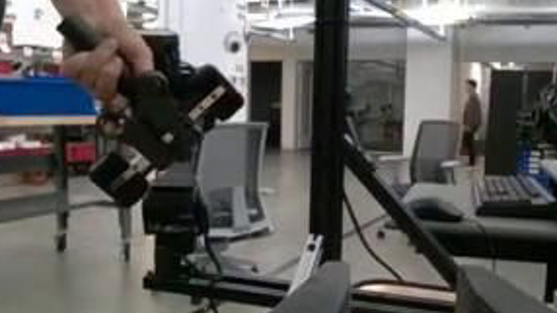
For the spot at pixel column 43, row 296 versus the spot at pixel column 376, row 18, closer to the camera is the spot at pixel column 43, row 296.
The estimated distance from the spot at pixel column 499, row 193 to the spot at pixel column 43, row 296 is 296 cm.
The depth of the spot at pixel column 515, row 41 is 497 cm.
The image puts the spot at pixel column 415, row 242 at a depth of 77 cm.
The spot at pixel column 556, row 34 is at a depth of 489 cm.
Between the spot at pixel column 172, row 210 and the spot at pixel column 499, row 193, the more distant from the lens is the spot at pixel column 499, row 193.
